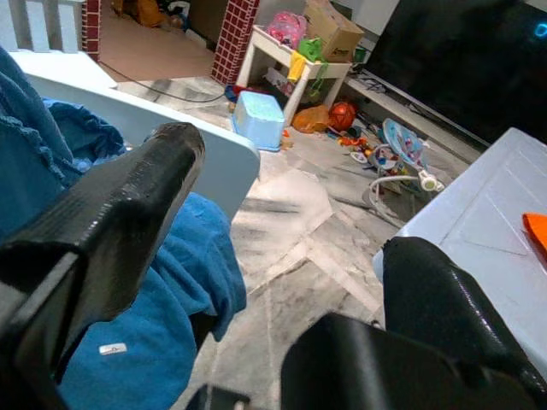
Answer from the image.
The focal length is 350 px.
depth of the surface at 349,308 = 1034mm
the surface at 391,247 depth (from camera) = 103mm
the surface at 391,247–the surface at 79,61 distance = 1409mm
